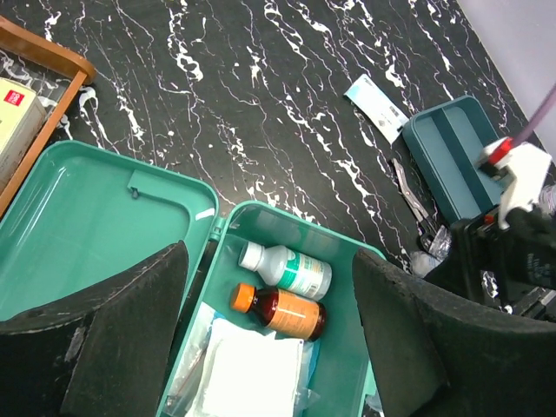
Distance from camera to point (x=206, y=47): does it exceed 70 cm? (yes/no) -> no
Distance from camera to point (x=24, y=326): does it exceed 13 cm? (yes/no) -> no
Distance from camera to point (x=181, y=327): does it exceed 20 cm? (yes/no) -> yes
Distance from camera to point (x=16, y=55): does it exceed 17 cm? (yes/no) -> yes
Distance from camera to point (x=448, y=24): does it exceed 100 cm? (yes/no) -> no
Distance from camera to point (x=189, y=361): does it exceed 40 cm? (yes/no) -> no
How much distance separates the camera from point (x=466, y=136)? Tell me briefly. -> 55.4 cm from the camera.
